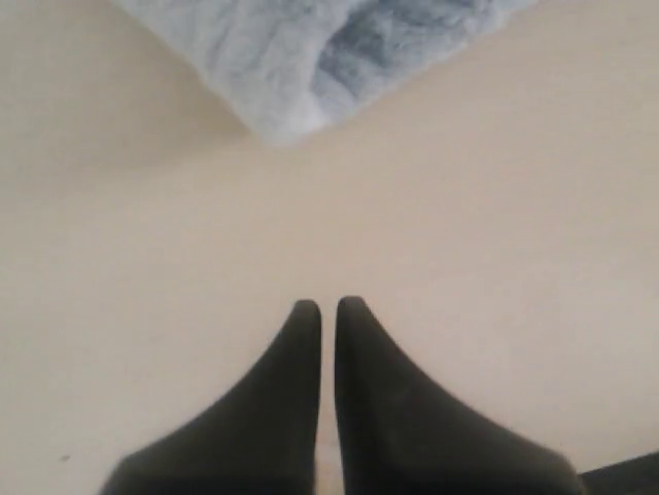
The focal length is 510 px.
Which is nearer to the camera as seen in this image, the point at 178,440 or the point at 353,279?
the point at 178,440

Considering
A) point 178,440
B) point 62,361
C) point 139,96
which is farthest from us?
point 62,361

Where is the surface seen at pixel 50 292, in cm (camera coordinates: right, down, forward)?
(-8.6, 2.1, 15.8)

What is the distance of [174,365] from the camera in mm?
176

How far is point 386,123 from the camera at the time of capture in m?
0.139

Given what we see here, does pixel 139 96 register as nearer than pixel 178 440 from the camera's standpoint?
No

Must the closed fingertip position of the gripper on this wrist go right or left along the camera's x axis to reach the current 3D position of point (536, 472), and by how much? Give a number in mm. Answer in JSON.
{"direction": "right", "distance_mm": 19}

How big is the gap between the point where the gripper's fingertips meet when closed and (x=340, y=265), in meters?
0.045

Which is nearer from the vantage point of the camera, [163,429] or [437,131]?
[437,131]

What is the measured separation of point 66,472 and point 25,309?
8.0cm

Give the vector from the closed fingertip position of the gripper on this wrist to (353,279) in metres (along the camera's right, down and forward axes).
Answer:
(0.007, -0.014, 0.044)

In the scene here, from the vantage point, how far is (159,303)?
0.163 metres

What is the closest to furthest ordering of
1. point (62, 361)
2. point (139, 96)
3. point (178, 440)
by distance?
point (178, 440)
point (139, 96)
point (62, 361)

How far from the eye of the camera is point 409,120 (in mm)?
139

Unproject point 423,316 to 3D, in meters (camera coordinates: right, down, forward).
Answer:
(0.033, 0.031, 0.173)

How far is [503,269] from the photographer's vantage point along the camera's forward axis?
166mm

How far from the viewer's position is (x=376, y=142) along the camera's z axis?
142 millimetres

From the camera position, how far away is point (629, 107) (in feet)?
0.465

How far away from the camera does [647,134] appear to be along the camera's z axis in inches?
5.74

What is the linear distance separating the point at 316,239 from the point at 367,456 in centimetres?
9.7

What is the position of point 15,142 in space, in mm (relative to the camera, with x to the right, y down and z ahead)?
(-82, -22, 135)

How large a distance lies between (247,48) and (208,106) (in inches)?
0.74

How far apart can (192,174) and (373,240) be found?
0.188 ft

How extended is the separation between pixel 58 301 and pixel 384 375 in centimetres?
12.3

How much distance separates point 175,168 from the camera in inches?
5.57

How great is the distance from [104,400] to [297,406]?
0.456 ft

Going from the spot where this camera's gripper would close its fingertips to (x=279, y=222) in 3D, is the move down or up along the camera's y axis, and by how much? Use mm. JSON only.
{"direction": "up", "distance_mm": 33}
